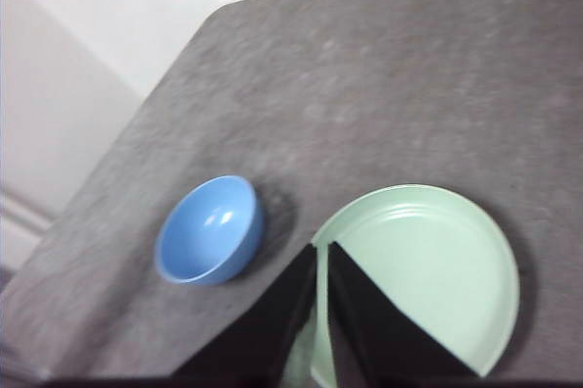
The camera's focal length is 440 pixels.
| sideways offset of the green plate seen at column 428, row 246 from fingertips | Right 9.8 centimeters. |
| the green plate along-axis offset from the fingertips | 23.9 centimeters. |
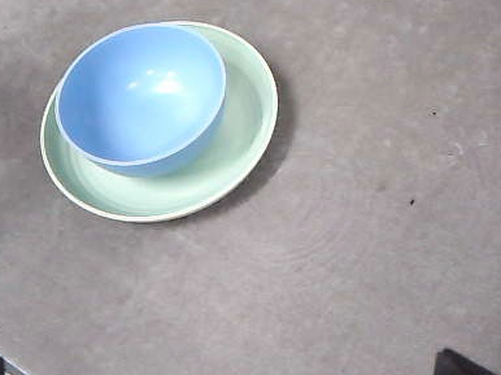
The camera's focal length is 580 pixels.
| sideways offset of the blue bowl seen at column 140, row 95 from fingertips | Left 6.7 centimeters. |
| the blue bowl along-axis offset from the fingertips | 40.2 centimeters. |
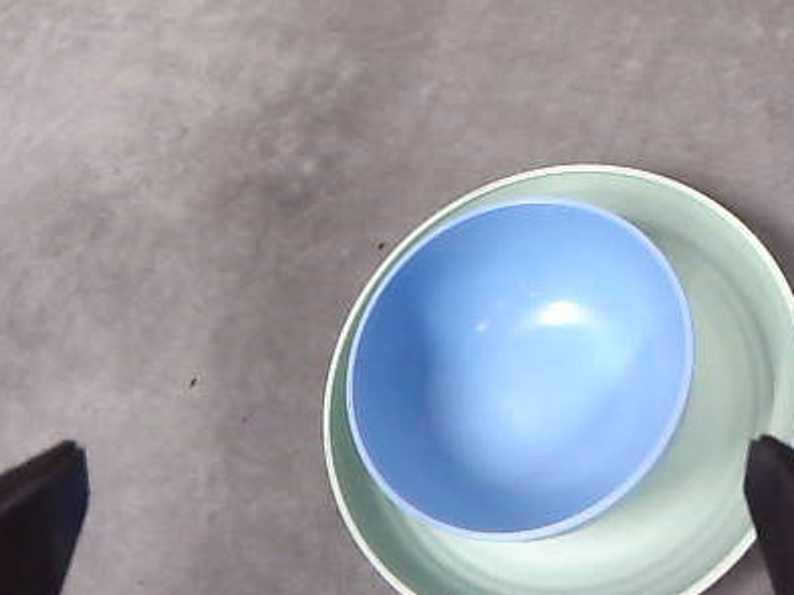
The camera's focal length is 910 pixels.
| sideways offset of the green plate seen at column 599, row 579 from fingertips | Right 6.7 centimeters. |
| the blue bowl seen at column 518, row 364 along-axis offset from the fingertips | 24.5 centimeters. |
